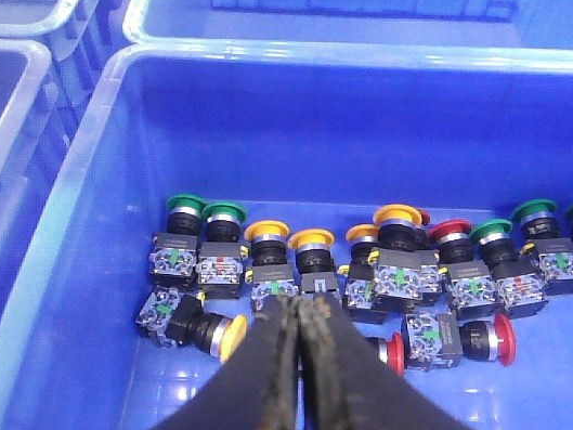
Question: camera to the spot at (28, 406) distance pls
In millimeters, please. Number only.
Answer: 244

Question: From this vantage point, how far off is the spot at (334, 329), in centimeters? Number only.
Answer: 9.8

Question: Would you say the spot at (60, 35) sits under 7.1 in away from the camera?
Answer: nope

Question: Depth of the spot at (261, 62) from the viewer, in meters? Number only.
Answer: 0.369

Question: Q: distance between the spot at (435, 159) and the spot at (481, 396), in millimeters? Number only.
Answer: 186

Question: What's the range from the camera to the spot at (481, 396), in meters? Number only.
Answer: 0.389

